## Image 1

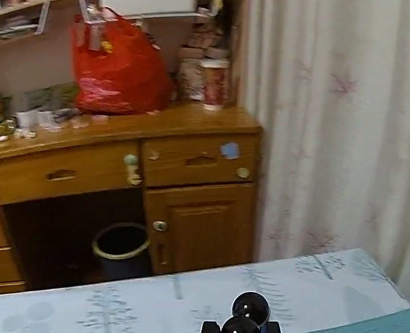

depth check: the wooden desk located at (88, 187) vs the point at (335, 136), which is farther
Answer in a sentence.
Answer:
Between the point at (335, 136) and the wooden desk located at (88, 187), the one that lies farther from the camera is the wooden desk located at (88, 187).
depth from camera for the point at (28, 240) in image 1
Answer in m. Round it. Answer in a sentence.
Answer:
The point at (28, 240) in image 1 lies at roughly 1.08 metres from the camera.
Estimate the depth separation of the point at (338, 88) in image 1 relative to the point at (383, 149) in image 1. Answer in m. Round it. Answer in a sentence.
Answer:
The point at (338, 88) in image 1 sits deeper in the scene than the point at (383, 149) in image 1, by 0.09 metres.
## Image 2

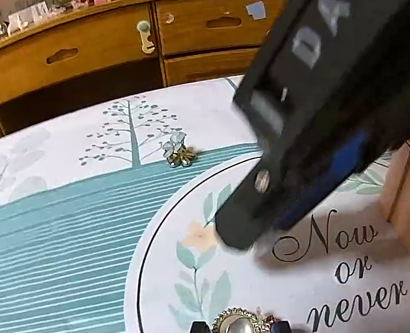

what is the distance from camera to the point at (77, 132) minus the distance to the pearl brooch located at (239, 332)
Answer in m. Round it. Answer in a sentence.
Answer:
The distance from the camera to the point at (77, 132) exceeds that to the pearl brooch located at (239, 332) by 0.17 metres.
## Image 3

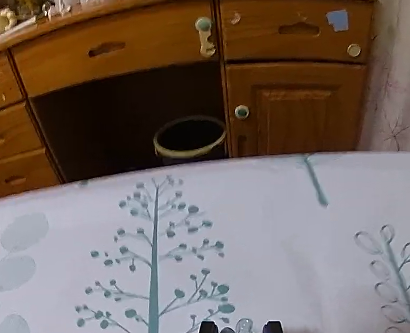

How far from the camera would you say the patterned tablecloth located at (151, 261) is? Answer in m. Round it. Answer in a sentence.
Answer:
Looking through the camera, the patterned tablecloth located at (151, 261) is about 0.17 metres away.
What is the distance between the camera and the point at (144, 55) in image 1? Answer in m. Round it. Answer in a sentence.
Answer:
The point at (144, 55) in image 1 sits 0.99 metres from the camera.
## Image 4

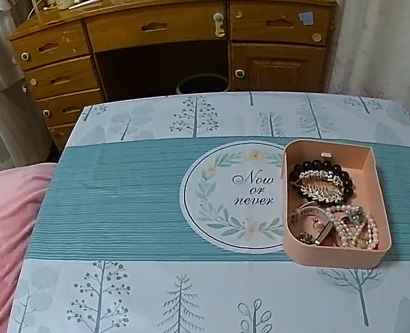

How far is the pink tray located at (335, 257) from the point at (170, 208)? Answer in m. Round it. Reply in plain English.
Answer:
Straight-line distance, the pink tray located at (335, 257) to the point at (170, 208): 0.23 metres.
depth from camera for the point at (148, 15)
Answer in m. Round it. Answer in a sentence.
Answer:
Looking through the camera, the point at (148, 15) is about 1.03 metres away.
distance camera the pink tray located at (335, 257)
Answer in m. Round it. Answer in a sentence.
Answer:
Relative to the camera, the pink tray located at (335, 257) sits at a depth of 0.34 metres.
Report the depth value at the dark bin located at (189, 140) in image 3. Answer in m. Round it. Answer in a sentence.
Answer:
Relative to the camera, the dark bin located at (189, 140) in image 3 sits at a depth of 1.09 metres.
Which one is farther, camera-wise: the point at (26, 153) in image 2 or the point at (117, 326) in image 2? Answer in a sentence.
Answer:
Between the point at (26, 153) in image 2 and the point at (117, 326) in image 2, the one lying at greater depth is the point at (26, 153) in image 2.
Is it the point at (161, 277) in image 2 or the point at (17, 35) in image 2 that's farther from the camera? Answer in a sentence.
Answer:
Of the point at (161, 277) in image 2 and the point at (17, 35) in image 2, the one with the larger depth is the point at (17, 35) in image 2.
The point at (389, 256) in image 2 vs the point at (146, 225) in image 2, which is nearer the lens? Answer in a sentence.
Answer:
Weighing the point at (389, 256) in image 2 against the point at (146, 225) in image 2 for camera distance, the nearer is the point at (389, 256) in image 2.
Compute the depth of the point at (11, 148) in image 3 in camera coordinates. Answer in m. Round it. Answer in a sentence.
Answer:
The z-distance from the camera to the point at (11, 148) in image 3 is 0.84 metres.
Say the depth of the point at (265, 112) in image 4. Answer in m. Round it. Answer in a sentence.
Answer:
The z-distance from the camera to the point at (265, 112) in image 4 is 0.58 metres.
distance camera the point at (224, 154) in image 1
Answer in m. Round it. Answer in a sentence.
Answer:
In camera coordinates, the point at (224, 154) in image 1 has a depth of 0.96 metres.
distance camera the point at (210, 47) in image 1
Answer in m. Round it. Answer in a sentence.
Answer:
Measured from the camera, the point at (210, 47) in image 1 is 1.25 metres away.
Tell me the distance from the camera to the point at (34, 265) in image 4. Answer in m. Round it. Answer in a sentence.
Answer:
The depth of the point at (34, 265) in image 4 is 0.40 metres.
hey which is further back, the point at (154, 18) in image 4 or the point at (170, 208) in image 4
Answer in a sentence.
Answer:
Between the point at (154, 18) in image 4 and the point at (170, 208) in image 4, the object deeper in the scene is the point at (154, 18) in image 4.
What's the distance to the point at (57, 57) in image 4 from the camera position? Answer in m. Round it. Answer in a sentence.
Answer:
The distance from the camera to the point at (57, 57) in image 4 comes out to 1.14 metres.
